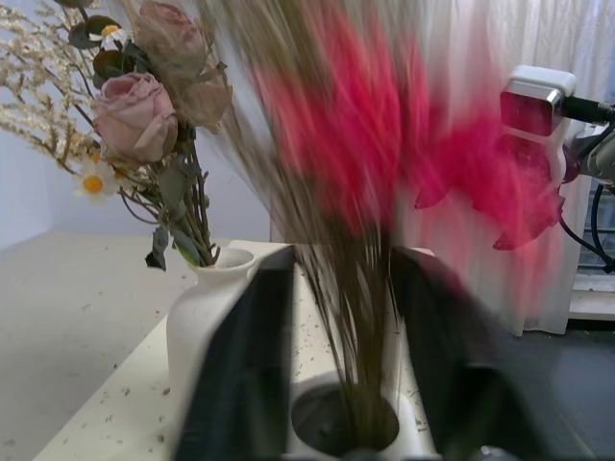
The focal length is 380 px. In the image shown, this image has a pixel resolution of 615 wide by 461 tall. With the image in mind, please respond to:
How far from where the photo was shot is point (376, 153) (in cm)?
8.0

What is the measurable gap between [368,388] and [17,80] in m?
0.21

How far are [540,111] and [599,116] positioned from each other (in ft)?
0.11

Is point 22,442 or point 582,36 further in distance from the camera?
point 582,36

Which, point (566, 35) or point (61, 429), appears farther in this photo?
point (566, 35)

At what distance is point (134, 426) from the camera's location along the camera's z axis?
276 millimetres

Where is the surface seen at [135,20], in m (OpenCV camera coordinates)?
(-0.080, -0.098, 0.173)

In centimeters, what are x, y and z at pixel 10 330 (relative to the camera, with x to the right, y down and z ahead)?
(-32.4, 10.7, 40.7)

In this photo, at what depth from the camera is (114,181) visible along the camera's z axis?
0.594ft

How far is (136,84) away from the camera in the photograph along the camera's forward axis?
165 millimetres

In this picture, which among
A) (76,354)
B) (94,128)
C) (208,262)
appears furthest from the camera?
(76,354)

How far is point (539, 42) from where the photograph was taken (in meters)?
1.24

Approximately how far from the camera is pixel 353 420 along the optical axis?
0.10 m

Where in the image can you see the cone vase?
[341, 433]

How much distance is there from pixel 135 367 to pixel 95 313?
0.462ft

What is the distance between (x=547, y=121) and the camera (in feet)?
0.88

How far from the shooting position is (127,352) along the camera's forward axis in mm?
373
